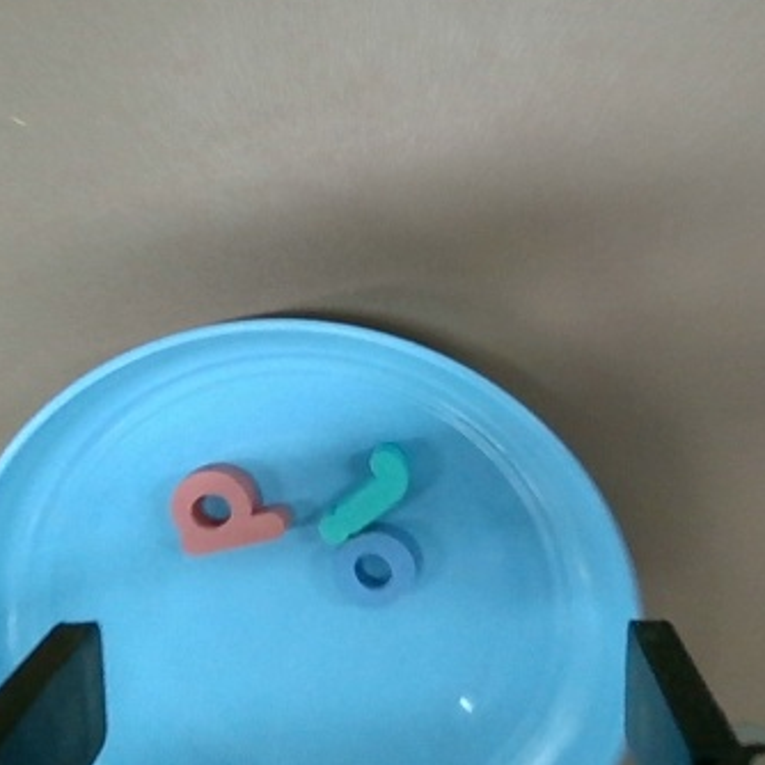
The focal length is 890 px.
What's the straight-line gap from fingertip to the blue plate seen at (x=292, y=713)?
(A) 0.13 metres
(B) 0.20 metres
A
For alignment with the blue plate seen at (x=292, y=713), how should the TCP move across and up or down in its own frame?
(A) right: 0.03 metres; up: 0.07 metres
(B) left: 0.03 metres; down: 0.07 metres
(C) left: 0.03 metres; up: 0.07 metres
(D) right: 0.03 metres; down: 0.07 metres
B
